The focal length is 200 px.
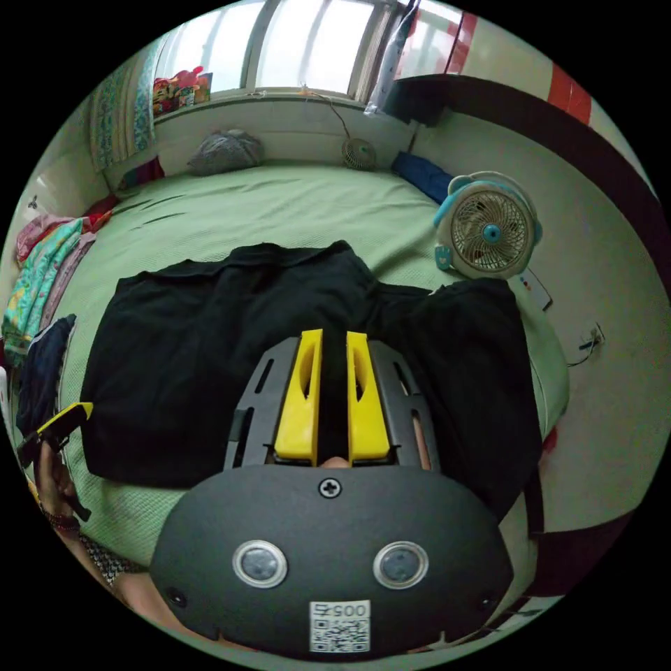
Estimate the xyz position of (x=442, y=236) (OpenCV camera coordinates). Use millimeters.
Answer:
(254, -252, 395)

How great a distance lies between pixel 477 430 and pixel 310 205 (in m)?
0.644

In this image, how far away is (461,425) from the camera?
157mm

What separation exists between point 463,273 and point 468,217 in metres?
0.142

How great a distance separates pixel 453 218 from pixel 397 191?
1.726ft

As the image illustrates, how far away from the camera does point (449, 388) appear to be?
0.176 m

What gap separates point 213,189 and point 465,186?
83.0 cm

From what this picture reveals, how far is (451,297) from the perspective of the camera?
22.8 cm

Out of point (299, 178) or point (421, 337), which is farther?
point (299, 178)

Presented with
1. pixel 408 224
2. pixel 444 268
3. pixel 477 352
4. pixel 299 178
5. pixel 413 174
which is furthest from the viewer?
pixel 413 174

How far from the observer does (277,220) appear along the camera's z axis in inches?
16.77

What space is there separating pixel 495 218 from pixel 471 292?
0.872 feet

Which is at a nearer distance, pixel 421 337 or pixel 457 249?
pixel 421 337

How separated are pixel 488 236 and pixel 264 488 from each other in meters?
0.540

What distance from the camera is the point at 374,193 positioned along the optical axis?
0.640 metres

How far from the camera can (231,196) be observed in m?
0.504

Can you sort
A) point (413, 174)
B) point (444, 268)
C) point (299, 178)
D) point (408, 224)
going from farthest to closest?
1. point (413, 174)
2. point (299, 178)
3. point (408, 224)
4. point (444, 268)

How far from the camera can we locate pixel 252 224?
15.94 inches

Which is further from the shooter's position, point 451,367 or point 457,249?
point 457,249

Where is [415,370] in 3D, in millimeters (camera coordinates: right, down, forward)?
(75, 28, 178)

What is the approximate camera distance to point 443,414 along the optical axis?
0.163m

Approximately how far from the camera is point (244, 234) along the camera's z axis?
373 mm

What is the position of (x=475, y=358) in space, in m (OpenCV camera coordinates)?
(0.167, 0.022, 0.200)
